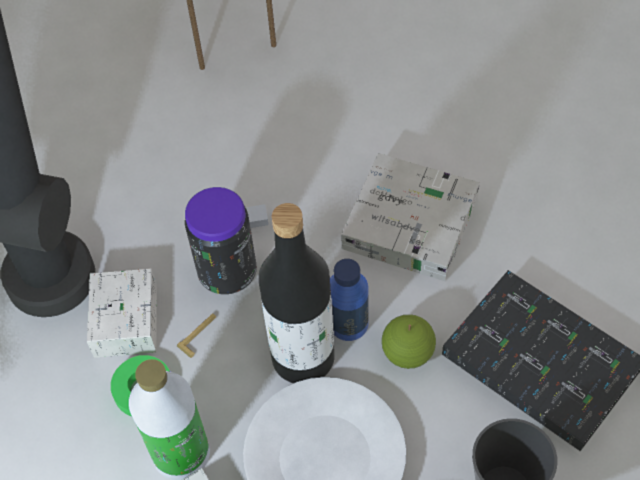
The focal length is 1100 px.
What distance is there between the box @ (x=410, y=216) and the book @ (x=543, y=359)?
[A] 12 centimeters [B] 6 centimeters [C] 25 centimeters [D] 48 centimeters
C
Give the 3D distance separating the hex key @ (x=193, y=335) and the jar @ (x=220, y=240).
[A] 42 centimeters [B] 24 centimeters [C] 14 centimeters
C
At what distance from the camera does the box @ (x=410, y=216) appear?
[A] 86 centimeters [B] 138 centimeters
B
The point at (x=563, y=119) is how far from the point at (x=10, y=423)?
[A] 41 centimeters [B] 82 centimeters
B
In this picture, how far from the camera is the hex key @ (x=193, y=335)?
[A] 209 centimeters [B] 328 centimeters [C] 85 centimeters [D] 133 centimeters
D
How far away does the book @ (x=543, y=359) sit from the point where this was shot?
[A] 91 centimeters [B] 65 centimeters [C] 127 centimeters
C
Estimate how far the point at (x=127, y=91) lies from the point at (x=131, y=401) in the physical scene.
[A] 12 centimeters [B] 58 centimeters [C] 27 centimeters [D] 6 centimeters
B
